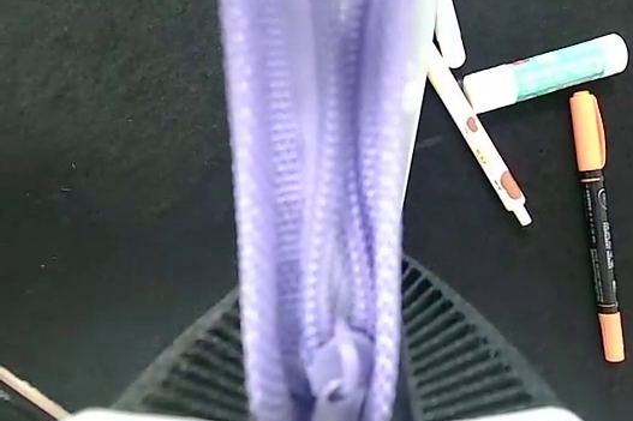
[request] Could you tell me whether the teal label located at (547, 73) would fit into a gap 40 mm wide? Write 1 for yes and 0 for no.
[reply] 1
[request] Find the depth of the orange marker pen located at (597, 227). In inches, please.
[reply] About 10.9 in.
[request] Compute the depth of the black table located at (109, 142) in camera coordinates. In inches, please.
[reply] About 10.2 in.
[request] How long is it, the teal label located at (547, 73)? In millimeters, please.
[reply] About 46 mm.
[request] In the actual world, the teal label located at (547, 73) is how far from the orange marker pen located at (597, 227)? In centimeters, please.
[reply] About 8.2 cm.
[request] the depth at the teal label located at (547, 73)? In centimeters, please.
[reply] About 26.6 cm.
